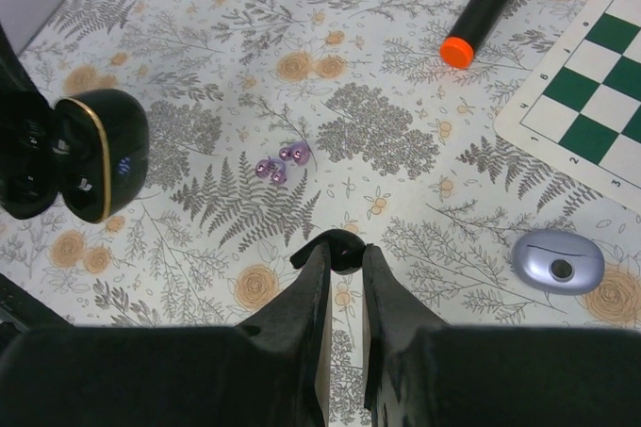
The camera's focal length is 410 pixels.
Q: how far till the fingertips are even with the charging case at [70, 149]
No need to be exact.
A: 3 centimeters
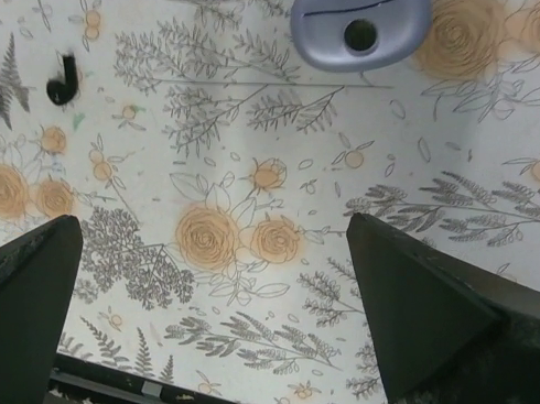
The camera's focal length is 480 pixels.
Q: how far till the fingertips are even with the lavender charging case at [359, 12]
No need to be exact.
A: 11 centimeters
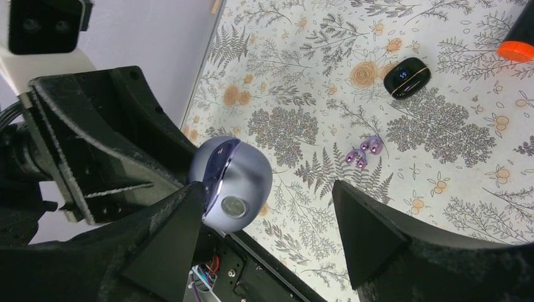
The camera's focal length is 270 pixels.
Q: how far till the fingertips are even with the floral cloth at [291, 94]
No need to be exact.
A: 31 centimeters
